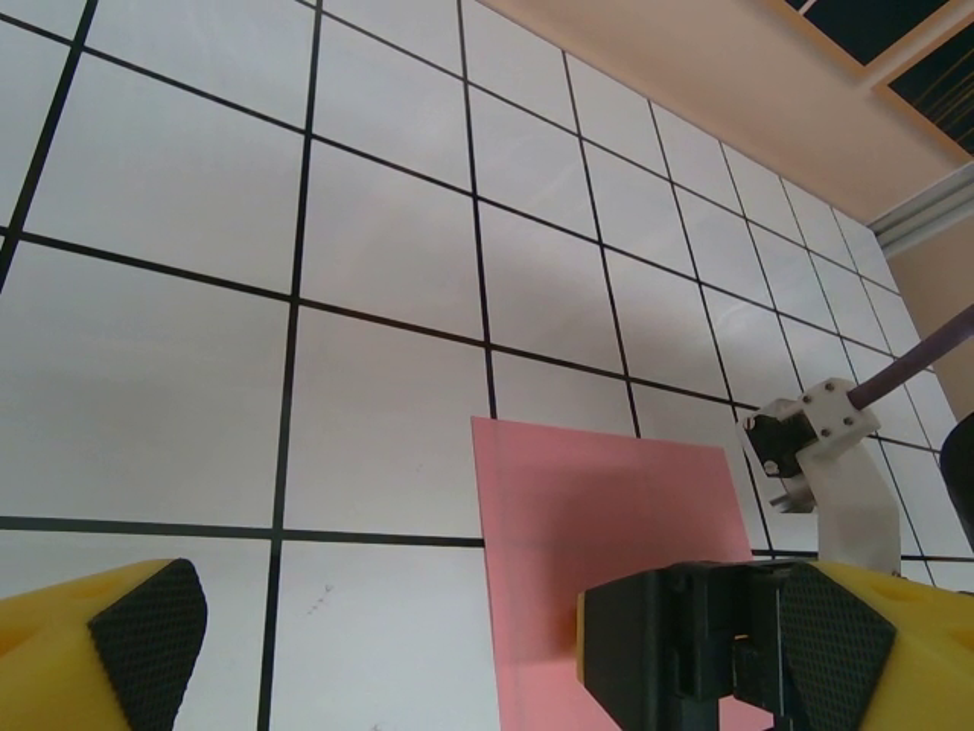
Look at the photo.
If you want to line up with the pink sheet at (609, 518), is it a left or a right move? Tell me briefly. Measured against the claw, the pink sheet at (609, 518) lies right.
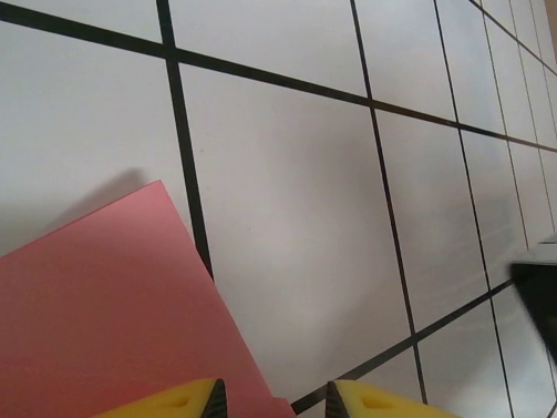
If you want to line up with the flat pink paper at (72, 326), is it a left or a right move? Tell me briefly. Measured against the claw, the flat pink paper at (72, 326) lies left.
